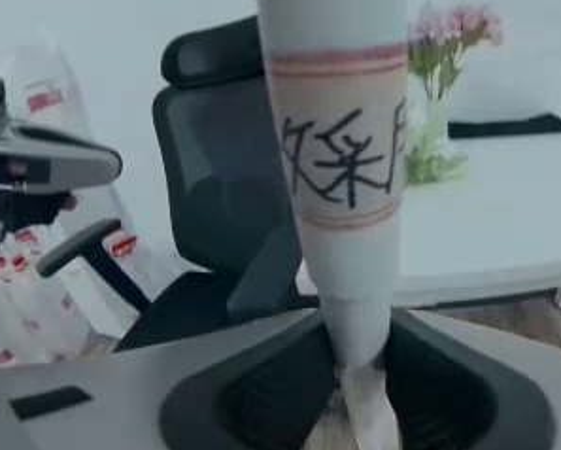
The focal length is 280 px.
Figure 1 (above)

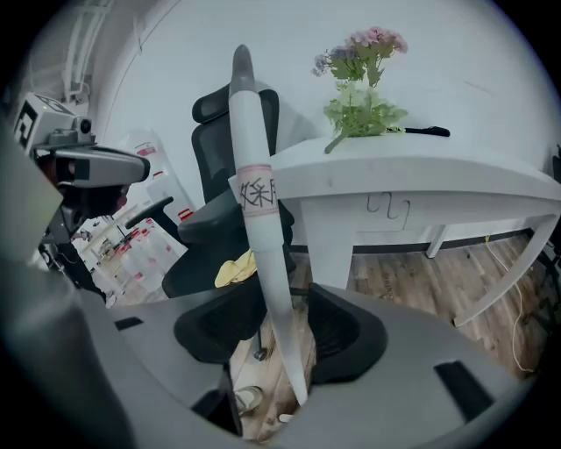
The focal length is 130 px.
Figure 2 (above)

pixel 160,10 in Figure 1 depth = 76.9 cm
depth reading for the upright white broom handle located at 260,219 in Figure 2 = 7.5 cm
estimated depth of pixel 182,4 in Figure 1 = 73.8 cm
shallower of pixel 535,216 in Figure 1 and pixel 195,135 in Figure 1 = Pixel 535,216 in Figure 1
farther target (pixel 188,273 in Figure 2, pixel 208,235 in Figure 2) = Pixel 188,273 in Figure 2
